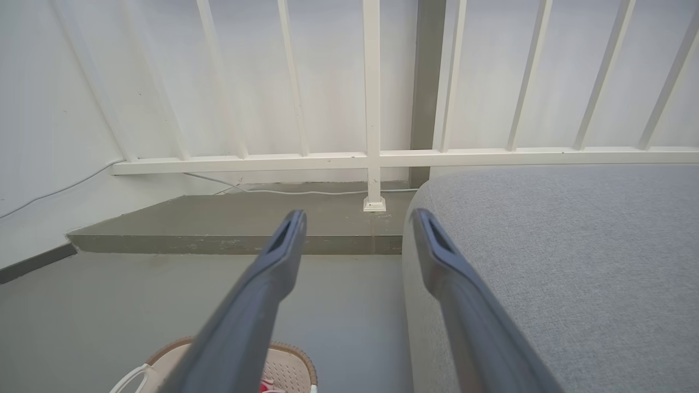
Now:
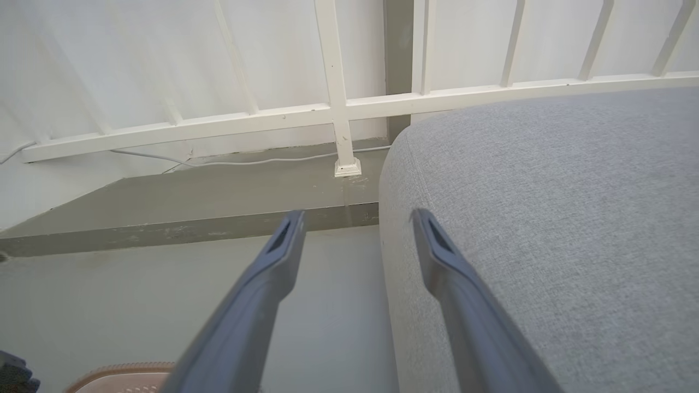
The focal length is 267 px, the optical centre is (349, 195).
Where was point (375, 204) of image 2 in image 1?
[400, 237]
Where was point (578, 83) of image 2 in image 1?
[572, 152]
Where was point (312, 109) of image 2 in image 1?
[352, 156]
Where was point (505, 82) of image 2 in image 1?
[510, 147]
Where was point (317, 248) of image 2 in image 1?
[343, 269]
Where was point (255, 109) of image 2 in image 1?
[307, 152]
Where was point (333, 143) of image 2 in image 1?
[362, 182]
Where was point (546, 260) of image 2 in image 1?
[507, 269]
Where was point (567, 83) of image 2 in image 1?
[562, 151]
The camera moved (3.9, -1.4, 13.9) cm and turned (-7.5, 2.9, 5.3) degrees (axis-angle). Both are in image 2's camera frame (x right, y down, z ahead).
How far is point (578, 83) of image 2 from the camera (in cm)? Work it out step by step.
Match in image 1: (572, 152)
Lens distortion: too large to triangulate
Estimated depth ~ 58.5 cm
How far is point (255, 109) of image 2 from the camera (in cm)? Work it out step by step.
Match in image 1: (307, 152)
Lens distortion: small
With the camera's turn undone = (307, 152) rotated by (7.5, -2.9, -5.3) degrees = (286, 120)
Shift in x = 286 - 255 = 31 px
Pixels from centre = 286 - 349 = -63 px
Depth = (focal length * move right - pixels from centre * move ahead) / shift = (267 * 3.9 - (-63) * 13.9) / 31 = (1041.3 - (-875.7)) / 31 = 1917 / 31 = 61.8 cm
